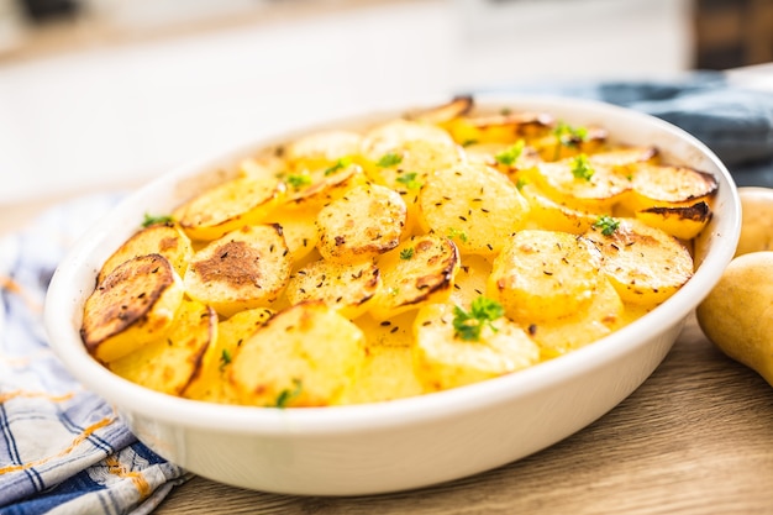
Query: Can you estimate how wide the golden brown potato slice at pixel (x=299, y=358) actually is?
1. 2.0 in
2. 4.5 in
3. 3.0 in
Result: 1. 2.0 in
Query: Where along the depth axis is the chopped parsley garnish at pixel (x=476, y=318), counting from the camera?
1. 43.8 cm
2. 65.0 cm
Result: 1. 43.8 cm
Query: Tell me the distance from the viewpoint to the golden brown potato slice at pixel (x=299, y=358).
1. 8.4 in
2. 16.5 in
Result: 2. 16.5 in
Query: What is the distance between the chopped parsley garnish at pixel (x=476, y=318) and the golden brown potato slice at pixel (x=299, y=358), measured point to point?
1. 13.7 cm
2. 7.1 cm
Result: 2. 7.1 cm
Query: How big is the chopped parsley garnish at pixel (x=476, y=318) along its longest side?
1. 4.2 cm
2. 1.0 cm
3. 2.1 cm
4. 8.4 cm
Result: 3. 2.1 cm
